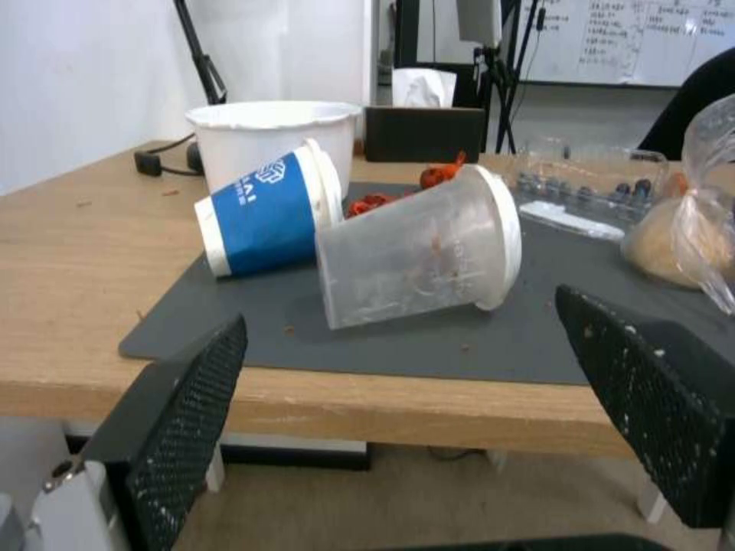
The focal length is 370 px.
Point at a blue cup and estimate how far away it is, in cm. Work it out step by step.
Position in the image: (268, 207)
Endpoints: (207, 257), (340, 183)
Size in the image = sqrt((340 - 207)^2 + (257 - 183)^2) = 152 px
Physical size ≈ 12.9 cm
Depth = focal length * physical size / size in the image = 370 * 12.9 / 152 = 31.4 cm
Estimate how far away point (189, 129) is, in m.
0.836
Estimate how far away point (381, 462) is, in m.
1.224
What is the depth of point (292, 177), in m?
0.338
